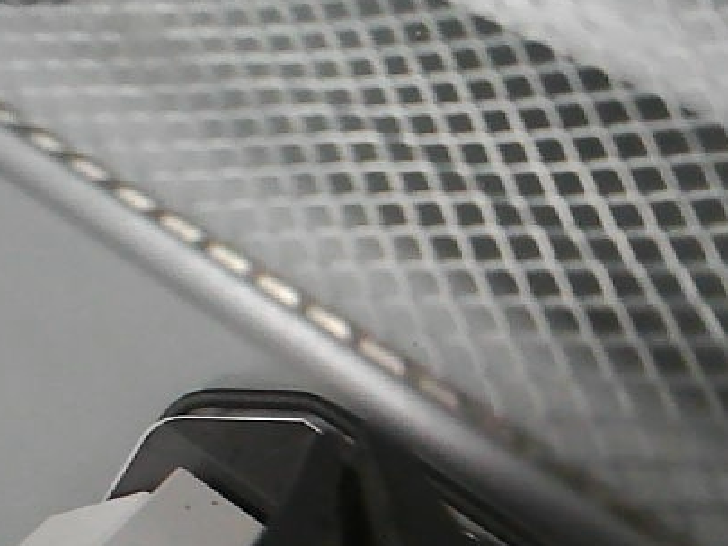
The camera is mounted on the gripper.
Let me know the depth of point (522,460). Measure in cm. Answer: 18.1 centimeters.
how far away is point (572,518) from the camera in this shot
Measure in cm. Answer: 17.4 centimeters.
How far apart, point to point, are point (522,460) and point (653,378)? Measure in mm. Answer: 31 millimeters.
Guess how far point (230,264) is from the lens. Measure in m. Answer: 0.191 meters.
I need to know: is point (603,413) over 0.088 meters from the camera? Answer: Yes.
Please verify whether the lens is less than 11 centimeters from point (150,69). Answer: No.
